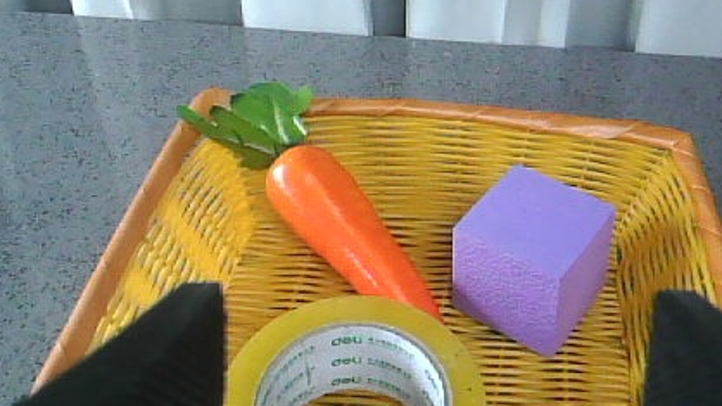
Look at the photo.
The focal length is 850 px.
Q: farther from the fingertips — the tape or the carrot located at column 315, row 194?
(A) the tape (B) the carrot
A: B
Q: The cube located at column 531, row 246 stays where it is. Does the tape need to move up or down in the image to get there?
(A) up (B) down
A: A
Q: In the frame, is the carrot to the right or to the left of the cube located at column 531, row 246?
(A) left (B) right
A: A
